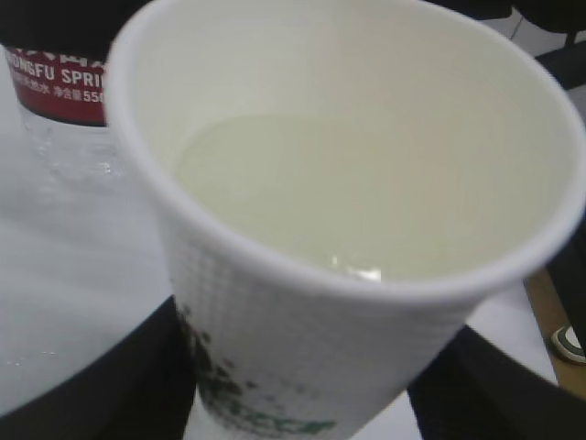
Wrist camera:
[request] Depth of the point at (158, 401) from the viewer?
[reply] approx. 0.088 m
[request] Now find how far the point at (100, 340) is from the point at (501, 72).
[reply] approx. 0.199 m
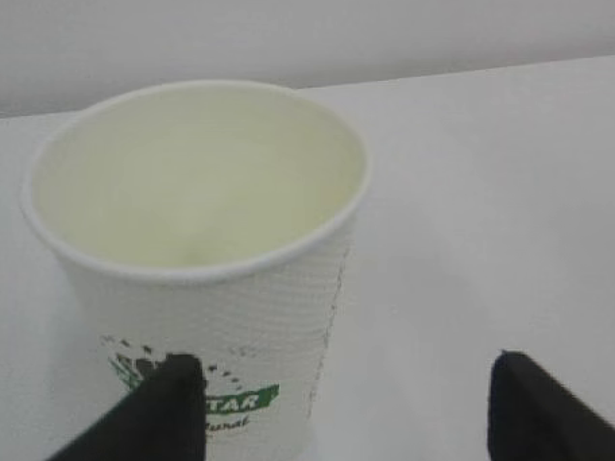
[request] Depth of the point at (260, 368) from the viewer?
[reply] approx. 0.189 m
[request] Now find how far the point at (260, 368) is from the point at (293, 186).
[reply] approx. 0.065 m
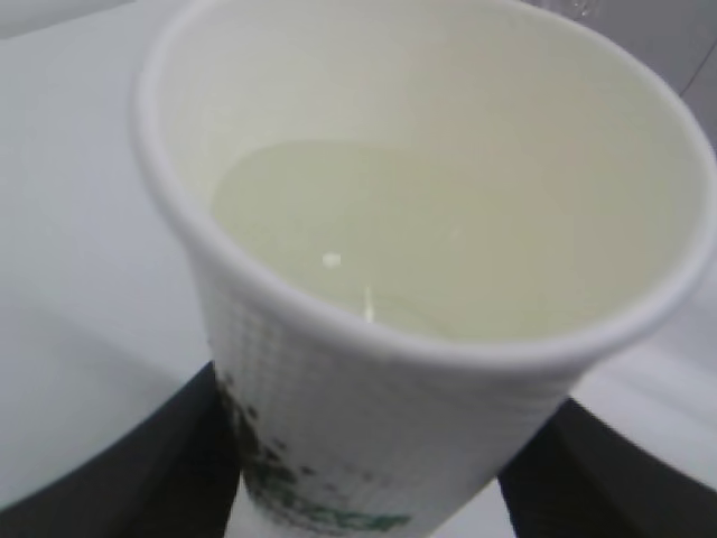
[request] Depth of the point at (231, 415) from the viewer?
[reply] approx. 0.103 m
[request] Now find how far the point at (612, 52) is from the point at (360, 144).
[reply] approx. 0.053 m
